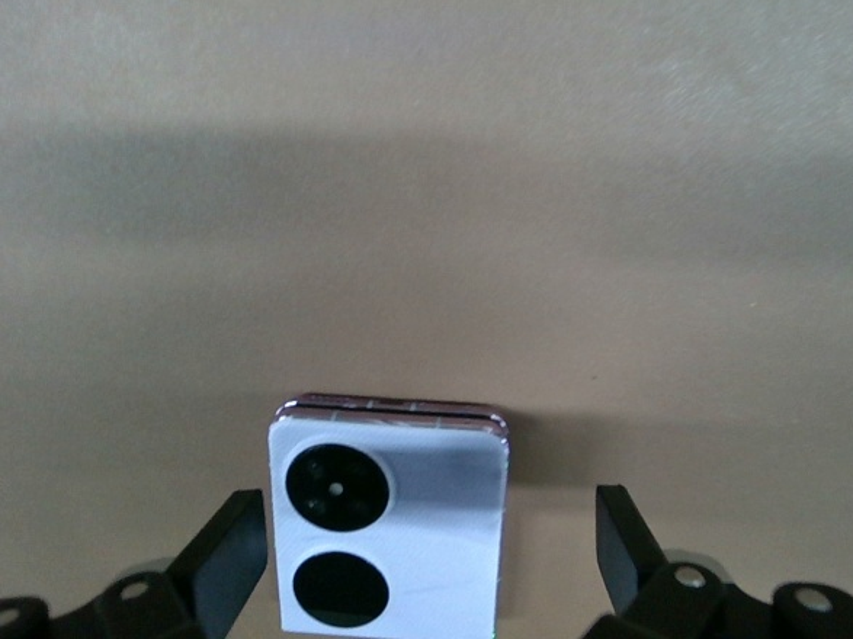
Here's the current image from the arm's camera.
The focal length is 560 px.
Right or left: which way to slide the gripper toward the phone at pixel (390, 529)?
Left
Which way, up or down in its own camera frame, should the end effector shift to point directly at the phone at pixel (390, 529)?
Down
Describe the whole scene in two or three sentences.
A folded phone with a pale back and dark camera circles lies on a plain beige-grey surface, partly cut off by the bottom of the photo. Black gripper fingers reach in on either side of it. The rest of the surface is empty apart from soft bands of shadow and a few tiny specks.
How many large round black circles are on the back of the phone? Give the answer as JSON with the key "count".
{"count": 2}
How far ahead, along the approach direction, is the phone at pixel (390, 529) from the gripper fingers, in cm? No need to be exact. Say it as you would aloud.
One centimetre
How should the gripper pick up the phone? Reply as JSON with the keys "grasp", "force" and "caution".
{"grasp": "close the fingers on its left and right side edges", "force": "gentle but firm", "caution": "avoid pressing or scratching the camera lenses, and don't force the fold open"}
